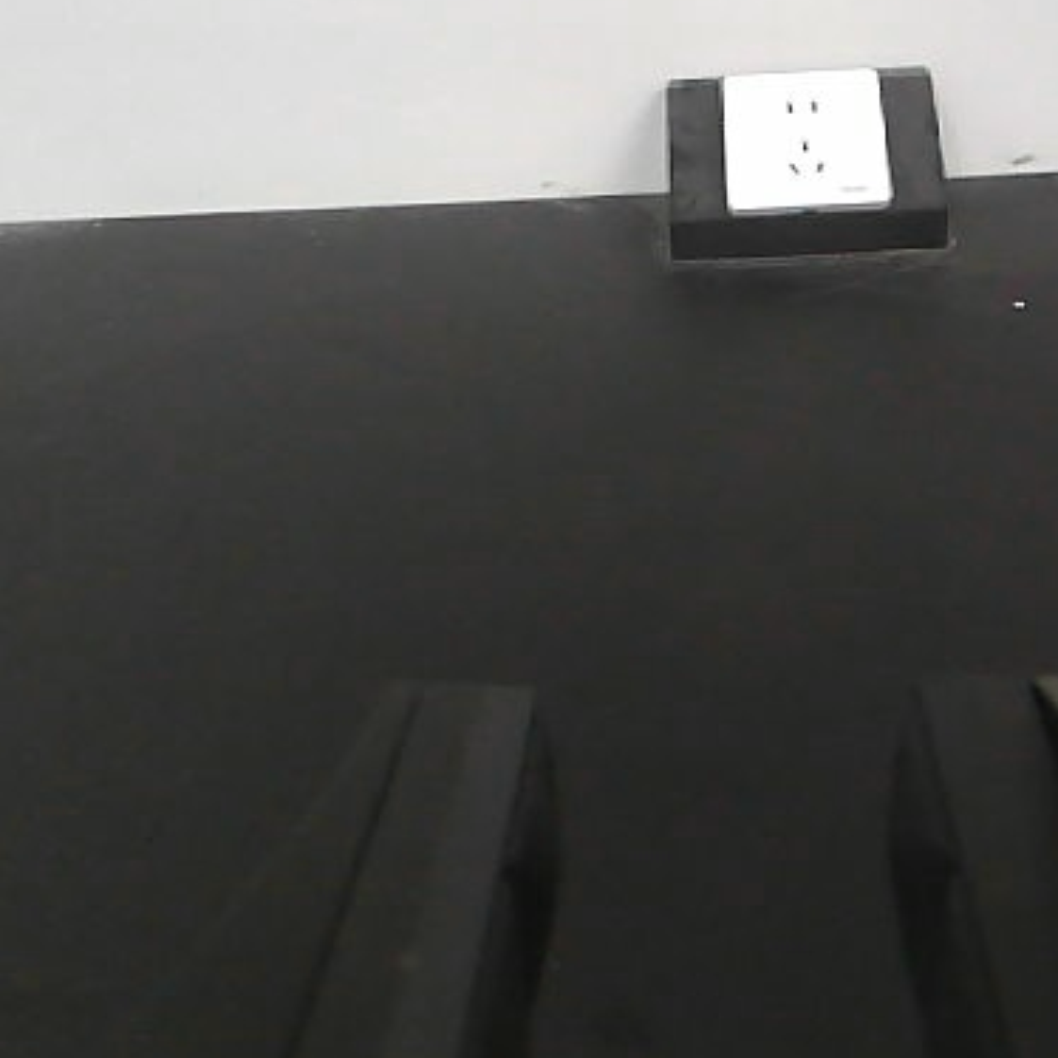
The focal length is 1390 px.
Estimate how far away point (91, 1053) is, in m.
0.38
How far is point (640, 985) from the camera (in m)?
0.39
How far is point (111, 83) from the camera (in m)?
0.78
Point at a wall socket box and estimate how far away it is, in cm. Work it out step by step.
Position in the image: (790, 162)
Edges: (673, 171), (941, 157)
Span in pixels = sqrt((941 - 673)**2 + (171 - 157)**2) = 268 px
Real span ~ 14.4 cm
Distance = focal length * real span / span in pixels = 1390 * 14.4 / 268 = 74.7 cm
